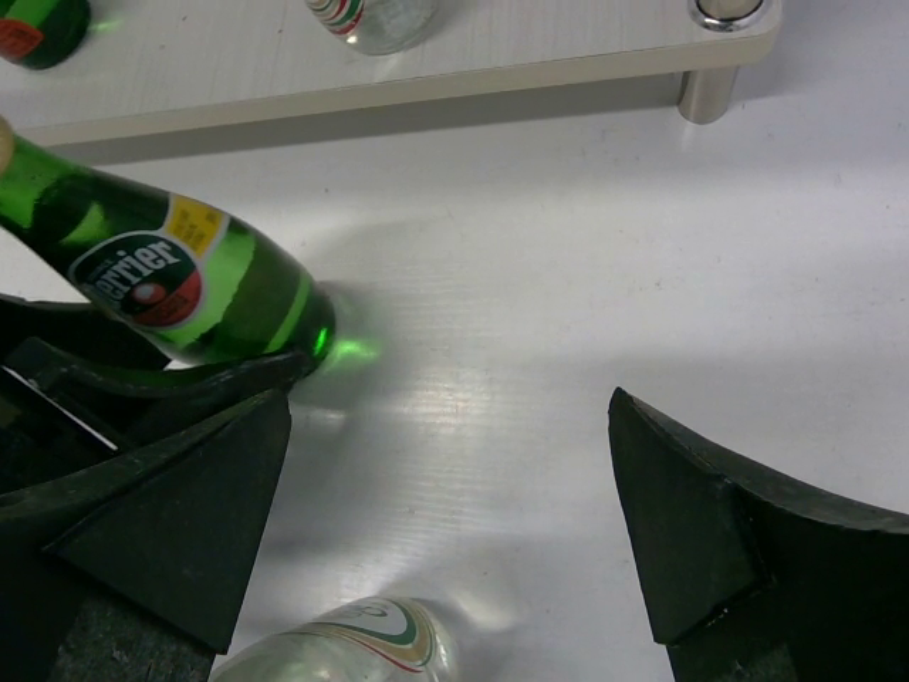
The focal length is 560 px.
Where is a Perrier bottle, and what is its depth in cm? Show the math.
Location: (196, 280)
Edges: (127, 321), (180, 196)
Apparent size = √((180 - 127)² + (321 - 196)²) = 136 px
Actual size ≈ 5.0 cm
Depth = focal length · actual size / apparent size = 560 · 5.0 / 136 = 20.6 cm
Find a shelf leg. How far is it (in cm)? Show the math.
Location: (705, 98)
Edges: (682, 86), (731, 99)
Apparent size = √((731 - 682)² + (99 - 86)²) = 51 px
Actual size ≈ 2.4 cm
Depth = focal length · actual size / apparent size = 560 · 2.4 / 51 = 26.4 cm
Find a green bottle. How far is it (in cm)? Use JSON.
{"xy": [43, 31], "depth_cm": 30.7}
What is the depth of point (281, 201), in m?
0.34
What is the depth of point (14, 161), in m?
0.17
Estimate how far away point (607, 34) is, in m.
0.24
